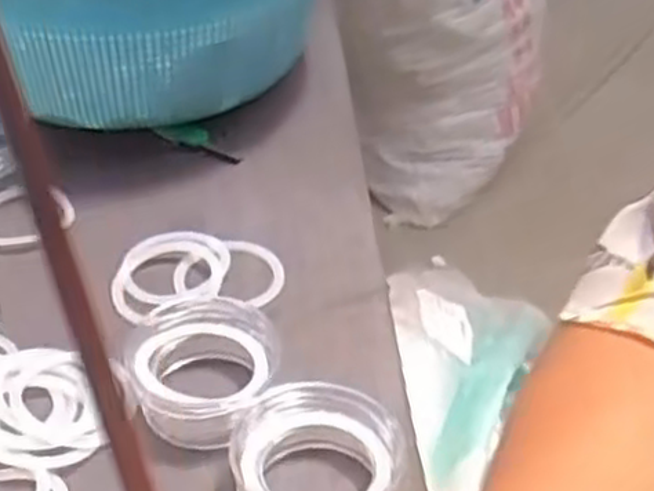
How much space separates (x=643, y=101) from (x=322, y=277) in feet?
6.652

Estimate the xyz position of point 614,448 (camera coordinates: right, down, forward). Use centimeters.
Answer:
(7.7, 5.5, 26.8)

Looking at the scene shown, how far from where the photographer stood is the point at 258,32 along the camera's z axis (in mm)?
579

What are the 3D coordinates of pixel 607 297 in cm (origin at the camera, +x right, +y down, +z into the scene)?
(8.7, 1.7, 31.3)

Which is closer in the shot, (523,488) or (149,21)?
(523,488)

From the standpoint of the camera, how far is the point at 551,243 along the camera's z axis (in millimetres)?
2240

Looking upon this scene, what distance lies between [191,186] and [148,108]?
2.08 inches

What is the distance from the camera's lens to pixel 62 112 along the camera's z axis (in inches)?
22.38

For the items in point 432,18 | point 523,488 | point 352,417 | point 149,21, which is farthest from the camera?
point 432,18

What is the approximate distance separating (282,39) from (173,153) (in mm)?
98

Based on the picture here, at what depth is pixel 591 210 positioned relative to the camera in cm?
227.5

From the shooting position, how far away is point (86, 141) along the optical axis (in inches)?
23.16

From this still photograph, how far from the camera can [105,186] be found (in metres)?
0.568

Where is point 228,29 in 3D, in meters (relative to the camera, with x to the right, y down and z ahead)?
(-0.057, -0.123, 0.553)

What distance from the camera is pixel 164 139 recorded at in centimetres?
59.7

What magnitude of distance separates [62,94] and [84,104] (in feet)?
0.046

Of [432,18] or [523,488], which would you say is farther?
[432,18]

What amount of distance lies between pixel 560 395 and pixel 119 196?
13.31 inches

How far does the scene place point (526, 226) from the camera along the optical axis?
223.2 centimetres

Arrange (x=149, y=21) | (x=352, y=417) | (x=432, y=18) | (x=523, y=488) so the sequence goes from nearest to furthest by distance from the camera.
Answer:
(x=523, y=488) < (x=352, y=417) < (x=149, y=21) < (x=432, y=18)

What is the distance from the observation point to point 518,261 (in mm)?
2212

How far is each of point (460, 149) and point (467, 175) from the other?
0.151 ft

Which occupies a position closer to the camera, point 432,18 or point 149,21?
point 149,21
